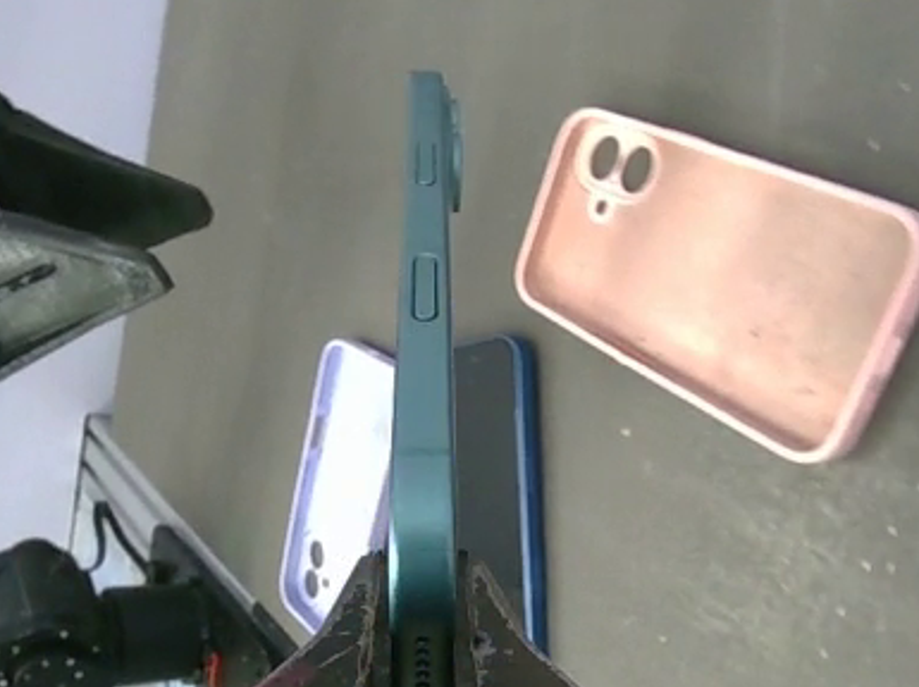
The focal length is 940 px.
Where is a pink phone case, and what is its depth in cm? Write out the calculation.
Location: (760, 287)
Edges: (663, 384), (767, 164)
Apparent size = √((767 - 663)² + (384 - 164)²) = 243 px
Physical size ≈ 7.5 cm
Distance from the camera = focal length · physical size / apparent size = 940 · 7.5 / 243 = 29.0 cm
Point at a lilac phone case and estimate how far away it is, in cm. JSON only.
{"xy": [337, 525], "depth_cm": 48.3}
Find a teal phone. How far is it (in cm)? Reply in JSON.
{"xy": [421, 478], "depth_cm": 11.1}
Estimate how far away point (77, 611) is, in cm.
53.0
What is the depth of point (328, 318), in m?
0.50
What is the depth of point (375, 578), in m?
0.13
